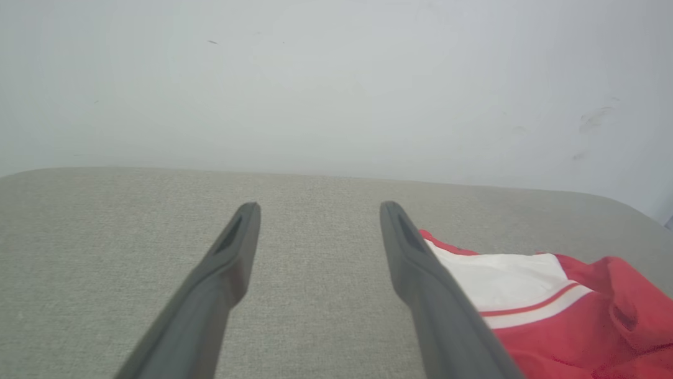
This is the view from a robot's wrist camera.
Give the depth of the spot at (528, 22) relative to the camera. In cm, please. 56.9 cm
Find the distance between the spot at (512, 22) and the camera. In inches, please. 22.2 in
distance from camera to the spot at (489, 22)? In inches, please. 21.9 in
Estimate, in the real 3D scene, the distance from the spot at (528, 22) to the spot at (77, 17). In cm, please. 78.7 cm
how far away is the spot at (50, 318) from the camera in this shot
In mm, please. 217 mm
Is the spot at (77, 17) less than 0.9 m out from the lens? Yes
